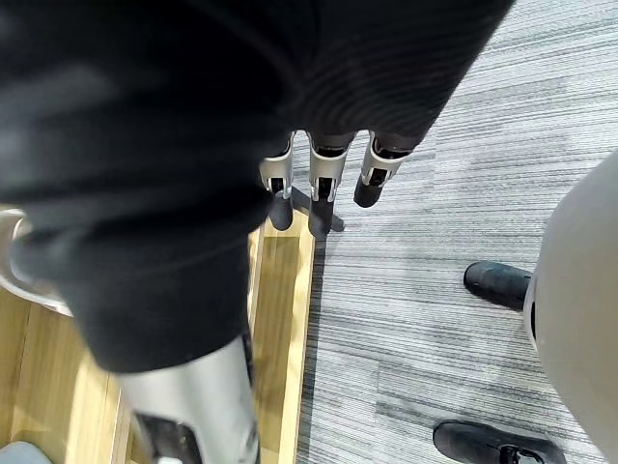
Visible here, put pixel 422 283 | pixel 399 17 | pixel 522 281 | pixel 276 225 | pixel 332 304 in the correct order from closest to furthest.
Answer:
1. pixel 399 17
2. pixel 276 225
3. pixel 522 281
4. pixel 422 283
5. pixel 332 304

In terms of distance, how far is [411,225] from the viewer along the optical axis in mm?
589

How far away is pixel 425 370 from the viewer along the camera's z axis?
0.54 metres

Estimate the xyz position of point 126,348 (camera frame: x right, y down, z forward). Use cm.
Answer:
(-3.4, 2.0, 5.7)

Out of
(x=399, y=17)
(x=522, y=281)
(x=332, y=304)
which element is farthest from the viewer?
(x=332, y=304)

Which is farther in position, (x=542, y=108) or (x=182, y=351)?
(x=542, y=108)

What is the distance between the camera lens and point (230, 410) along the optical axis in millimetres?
69

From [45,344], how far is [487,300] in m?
0.66

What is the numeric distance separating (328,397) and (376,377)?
118 millimetres

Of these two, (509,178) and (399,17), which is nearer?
(399,17)

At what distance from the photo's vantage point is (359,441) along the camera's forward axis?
58.1cm

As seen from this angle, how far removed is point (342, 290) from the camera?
0.65m

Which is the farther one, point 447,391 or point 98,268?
point 447,391

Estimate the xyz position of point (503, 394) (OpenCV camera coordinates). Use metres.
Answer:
(0.335, 0.251, 0.480)

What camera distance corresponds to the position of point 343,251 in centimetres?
65.7

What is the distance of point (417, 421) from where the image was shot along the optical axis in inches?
21.06

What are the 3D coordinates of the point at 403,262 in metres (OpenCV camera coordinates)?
(0.206, 0.038, 0.588)

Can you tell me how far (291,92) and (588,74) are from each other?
703mm

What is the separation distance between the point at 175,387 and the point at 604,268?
0.712 ft

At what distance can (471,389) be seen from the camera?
0.50 metres

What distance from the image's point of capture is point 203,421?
6.3 centimetres

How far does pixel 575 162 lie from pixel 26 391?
2.877 ft

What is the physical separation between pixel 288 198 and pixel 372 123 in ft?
0.24
